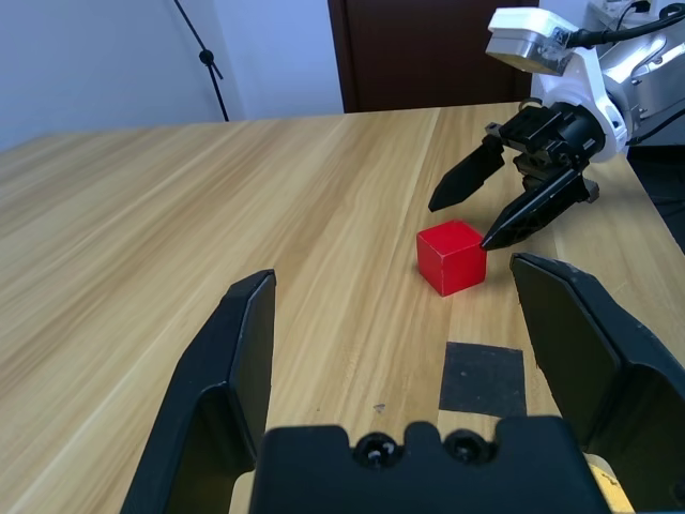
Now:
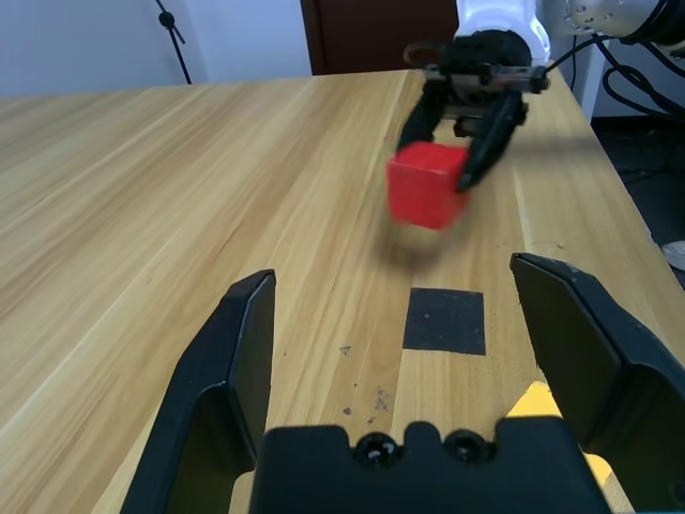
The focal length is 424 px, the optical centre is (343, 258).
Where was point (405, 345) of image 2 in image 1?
[441, 405]
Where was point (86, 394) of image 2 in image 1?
[120, 443]
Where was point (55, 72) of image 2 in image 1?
[102, 107]
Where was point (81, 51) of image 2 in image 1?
[127, 88]
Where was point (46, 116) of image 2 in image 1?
[93, 152]
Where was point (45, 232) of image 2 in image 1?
[87, 270]
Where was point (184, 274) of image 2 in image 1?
hidden
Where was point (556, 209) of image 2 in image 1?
[598, 259]
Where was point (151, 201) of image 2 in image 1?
[188, 241]
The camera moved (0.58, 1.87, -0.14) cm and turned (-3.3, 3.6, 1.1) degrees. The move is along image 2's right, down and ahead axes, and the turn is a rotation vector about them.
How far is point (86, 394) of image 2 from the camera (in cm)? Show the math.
Same point in image 1: (120, 443)
Lens distortion: small
Without the rotation = (120, 443) rotated by (3.3, -3.6, -1.1) degrees = (94, 425)
Parallax in y = 425 - 394 = 31 px
Pixels from centre = 425 - 258 = 167 px
Depth = (focal length * move down - pixels from centre * move ahead) / parallax = (424 * 1.87 - 167 * (-0.14)) / 31 = (792.88 - (-23.38)) / 31 = 816.26 / 31 = 26.3 cm
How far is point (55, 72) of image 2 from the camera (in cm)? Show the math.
Same point in image 1: (102, 107)
Lens distortion: small
Without the rotation = (102, 107) rotated by (3.3, -3.6, -1.1) degrees = (56, 77)
Parallax in y = 77 - 72 = 5 px, too small to triangulate
Depth by eye ~ 123.5 cm
